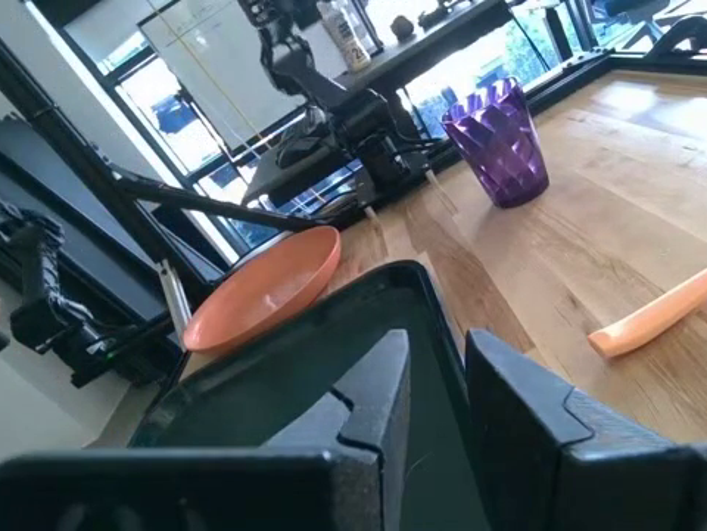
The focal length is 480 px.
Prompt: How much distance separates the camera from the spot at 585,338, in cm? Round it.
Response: Looks like 30 cm.

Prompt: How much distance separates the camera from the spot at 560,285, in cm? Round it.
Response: Looks like 36 cm.

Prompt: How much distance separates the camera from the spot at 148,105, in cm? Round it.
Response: Looks like 323 cm.

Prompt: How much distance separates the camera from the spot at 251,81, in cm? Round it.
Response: Looks like 297 cm.

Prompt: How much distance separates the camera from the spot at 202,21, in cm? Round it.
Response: Looks like 286 cm.

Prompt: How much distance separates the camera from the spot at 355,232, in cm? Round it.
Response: Looks like 73 cm.

